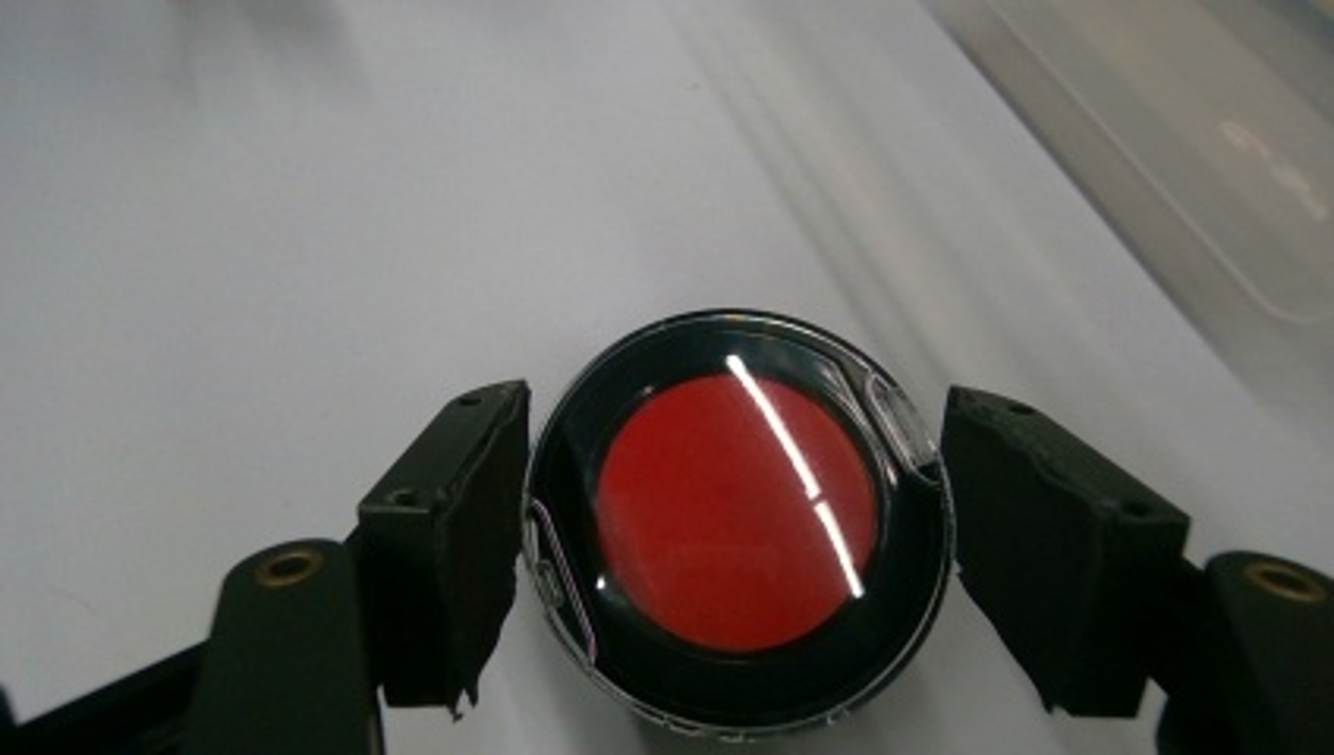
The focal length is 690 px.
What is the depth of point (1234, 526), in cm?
12.6
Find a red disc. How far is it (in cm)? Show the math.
Pixel: (734, 486)
Endpoints: (671, 388), (795, 636)
Size in pixels = √((795 − 671)² + (636 − 388)²) = 277 px
True size ≈ 3.3 cm
Distance = focal length × true size / size in pixels = 690 × 3.3 / 277 = 8.2 cm
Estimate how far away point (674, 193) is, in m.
0.158
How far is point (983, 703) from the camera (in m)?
0.114
